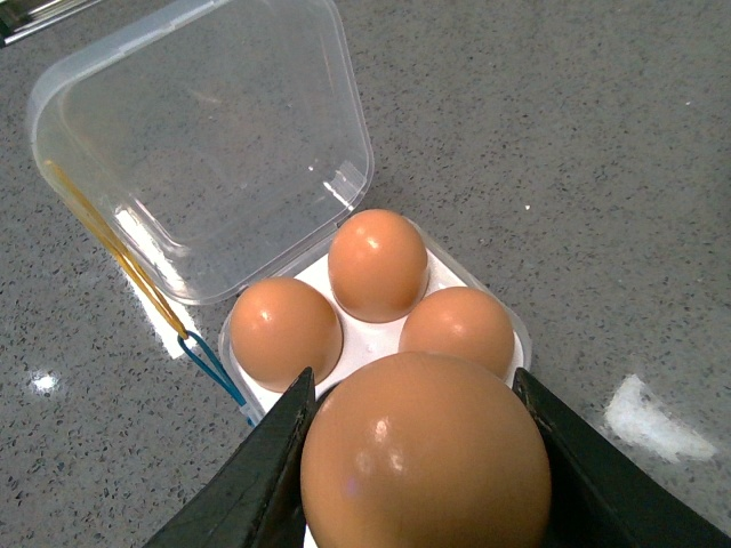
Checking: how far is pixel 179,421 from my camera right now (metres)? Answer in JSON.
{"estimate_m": 0.201}
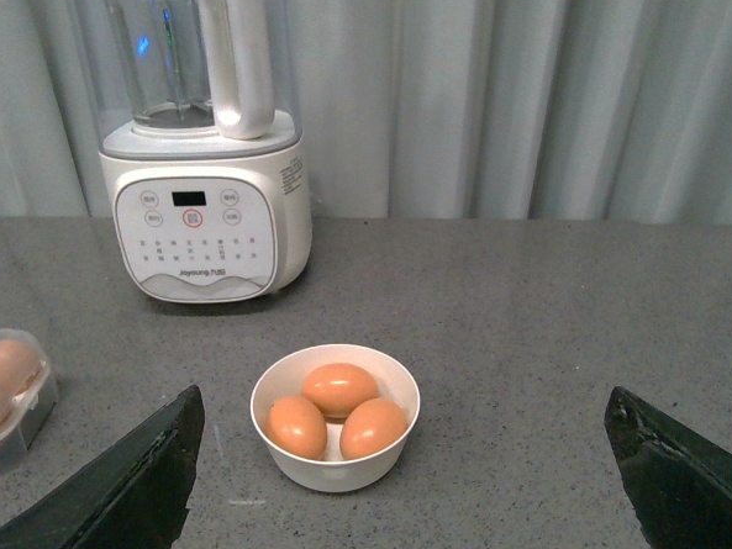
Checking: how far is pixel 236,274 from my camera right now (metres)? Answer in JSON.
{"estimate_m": 0.489}
